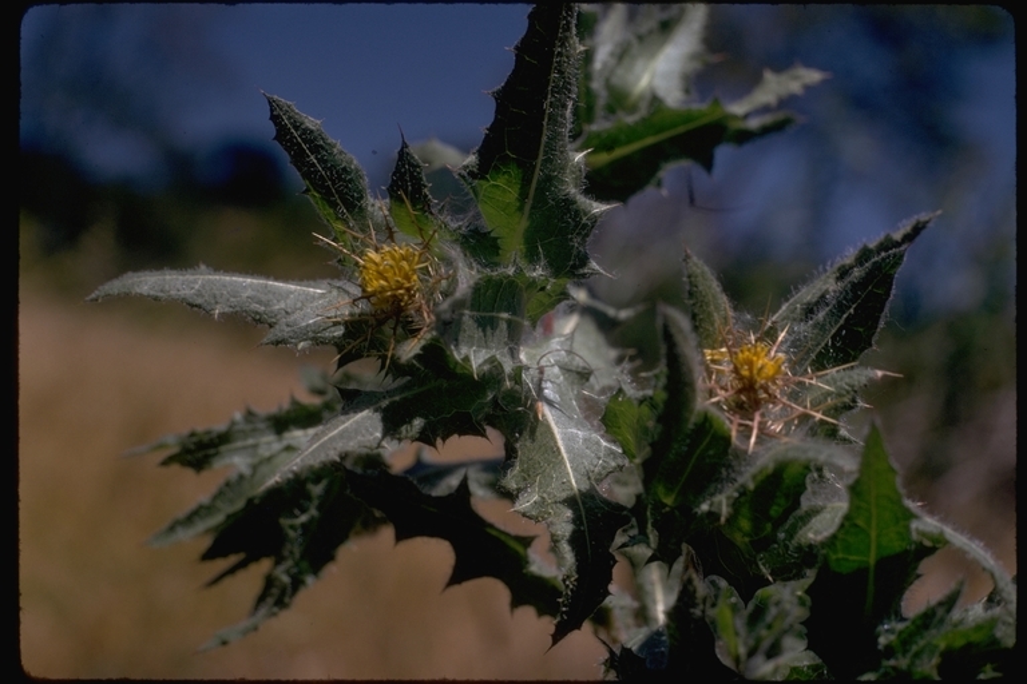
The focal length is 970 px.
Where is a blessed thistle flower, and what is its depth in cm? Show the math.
Position in the image: (758, 388)
Endpoints: (704, 352), (836, 422)
Apparent span = sqrt((836 - 704)^2 + (422 - 352)^2) = 149 px
Actual span ≈ 3.1 cm
Distance from the camera = focal length * actual span / apparent span = 970 * 3.1 / 149 = 20.2 cm
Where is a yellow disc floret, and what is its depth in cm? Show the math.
Position in the image: (392, 278)
Endpoints: (389, 245), (396, 311)
Apparent span = sqrt((396 - 389)^2 + (311 - 245)^2) = 66 px
Actual span ≈ 1.4 cm
Distance from the camera = focal length * actual span / apparent span = 970 * 1.4 / 66 = 20.6 cm
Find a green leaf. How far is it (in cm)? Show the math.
Position in the image: (567, 476)
Endpoints: (554, 337), (583, 620)
Apparent span = sqrt((583 - 554)^2 + (620 - 337)^2) = 284 px
Actual span ≈ 5.9 cm
Distance from the camera = focal length * actual span / apparent span = 970 * 5.9 / 284 = 20.2 cm
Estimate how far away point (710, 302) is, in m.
0.199
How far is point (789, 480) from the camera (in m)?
0.178
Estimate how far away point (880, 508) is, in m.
0.163
